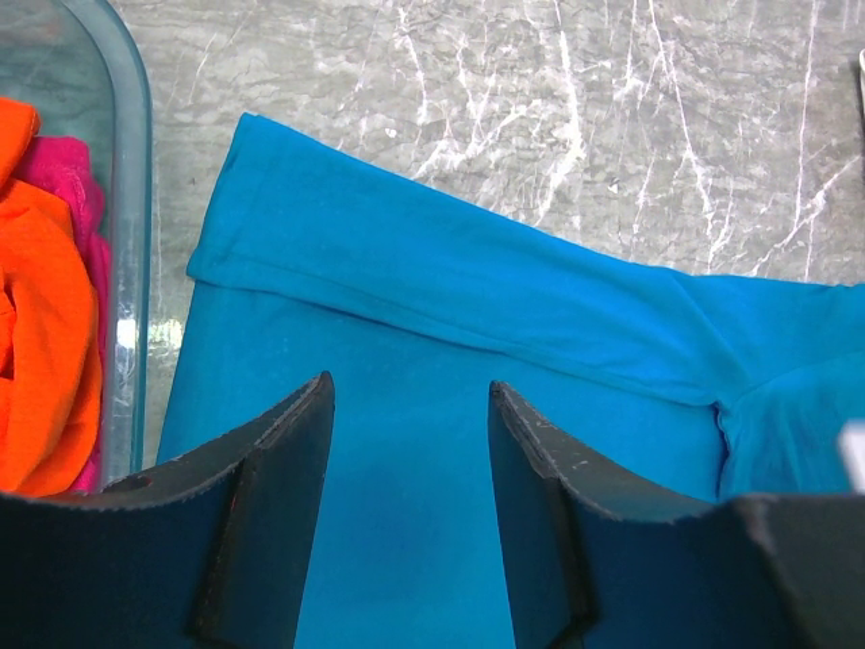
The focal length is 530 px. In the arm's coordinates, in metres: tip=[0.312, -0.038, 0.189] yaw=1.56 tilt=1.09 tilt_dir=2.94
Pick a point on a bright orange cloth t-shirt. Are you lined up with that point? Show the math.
Bright orange cloth t-shirt: at (49, 352)
Where the gripper would land if lowered straight down: (322, 407)
Gap right in the image ≈ -0.119 m
Gap up in the image ≈ 0.018 m
Image right, in the arm's axes = (cos(yaw), sin(yaw)) = (cos(1.56), sin(1.56)) = (0.011, 1.000)
Image up, in the arm's axes = (-sin(yaw), cos(yaw)) = (-1.000, 0.011)
Move = gap right · image right + gap up · image up = -0.119 · (0.011, 1.000) + 0.018 · (-1.000, 0.011) = (-0.019, -0.119) m
Target = tip + move = (0.312, -0.038) + (-0.019, -0.119) = (0.293, -0.157) m
Length of the move = √((-0.019)² + (-0.119)²) = 0.121 m
Lined up (within 0.02 m)? 0.121 ≥ 0.02, so no
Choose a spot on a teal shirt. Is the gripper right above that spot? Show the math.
Teal shirt: at (719, 386)
Where the gripper would land if lowered straight down: (322, 407)
Gap right in the image ≈ 0.307 m
Gap up in the image ≈ 0.021 m
Image right, in the arm's axes = (cos(yaw), sin(yaw)) = (cos(1.56), sin(1.56)) = (0.011, 1.000)
Image up, in the arm's axes = (-sin(yaw), cos(yaw)) = (-1.000, 0.011)
Move = gap right · image right + gap up · image up = 0.307 · (0.011, 1.000) + 0.021 · (-1.000, 0.011) = (-0.018, 0.307) m
Target = tip + move = (0.312, -0.038) + (-0.018, 0.307) = (0.294, 0.269) m
Length of the move = √((-0.018)² + 0.307²) = 0.308 m
Lined up (within 0.02 m)? 0.308 ≥ 0.02, so no
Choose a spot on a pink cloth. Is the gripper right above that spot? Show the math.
Pink cloth: at (56, 165)
Where the gripper would land if lowered straight down: (322, 407)
Gap right in the image ≈ -0.139 m
Gap up in the image ≈ 0.114 m
Image right, in the arm's axes = (cos(yaw), sin(yaw)) = (cos(1.56), sin(1.56)) = (0.011, 1.000)
Image up, in the arm's axes = (-sin(yaw), cos(yaw)) = (-1.000, 0.011)
Move = gap right · image right + gap up · image up = -0.139 · (0.011, 1.000) + 0.114 · (-1.000, 0.011) = (-0.116, -0.138) m
Target = tip + move = (0.312, -0.038) + (-0.116, -0.138) = (0.196, -0.176) m
Length of the move = √((-0.116)² + (-0.138)²) = 0.180 m
Lined up (within 0.02 m)? 0.180 ≥ 0.02, so no
